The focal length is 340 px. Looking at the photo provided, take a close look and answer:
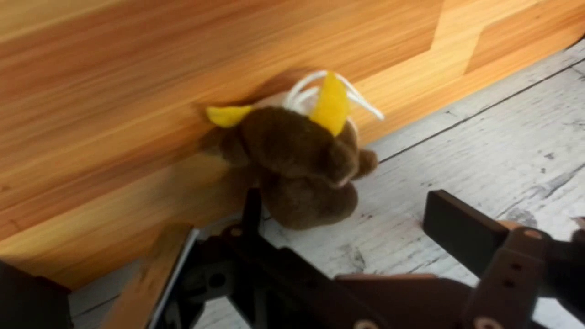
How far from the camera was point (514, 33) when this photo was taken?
16.9 centimetres

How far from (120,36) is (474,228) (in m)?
0.13

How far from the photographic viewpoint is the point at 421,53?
146 mm

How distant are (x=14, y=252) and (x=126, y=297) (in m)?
0.07

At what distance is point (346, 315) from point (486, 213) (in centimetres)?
12.0

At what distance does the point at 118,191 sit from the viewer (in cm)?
12.3

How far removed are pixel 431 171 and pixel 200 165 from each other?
0.12 m

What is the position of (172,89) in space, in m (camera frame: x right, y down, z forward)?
(-0.037, -0.023, 0.104)

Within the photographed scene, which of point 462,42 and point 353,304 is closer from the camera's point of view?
point 353,304

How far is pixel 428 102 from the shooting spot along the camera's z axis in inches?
6.97

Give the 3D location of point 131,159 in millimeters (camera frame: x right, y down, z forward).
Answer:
(-55, -2, 116)

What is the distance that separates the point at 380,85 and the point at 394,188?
0.173ft

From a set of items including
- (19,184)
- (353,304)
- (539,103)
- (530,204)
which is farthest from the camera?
(539,103)

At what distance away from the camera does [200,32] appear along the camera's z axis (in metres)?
0.10

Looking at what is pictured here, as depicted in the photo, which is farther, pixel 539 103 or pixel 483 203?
pixel 539 103

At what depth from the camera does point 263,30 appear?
0.10 m

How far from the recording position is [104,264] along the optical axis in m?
0.15

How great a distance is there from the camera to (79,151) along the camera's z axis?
10.6 centimetres

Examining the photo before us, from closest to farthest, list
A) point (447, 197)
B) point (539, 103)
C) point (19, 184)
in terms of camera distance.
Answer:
point (19, 184)
point (447, 197)
point (539, 103)

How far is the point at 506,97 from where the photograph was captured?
0.19m

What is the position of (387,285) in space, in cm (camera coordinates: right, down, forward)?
(2.6, 3.3, 9.1)

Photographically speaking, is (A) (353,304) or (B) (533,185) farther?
(B) (533,185)

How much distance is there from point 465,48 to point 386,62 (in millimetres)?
48
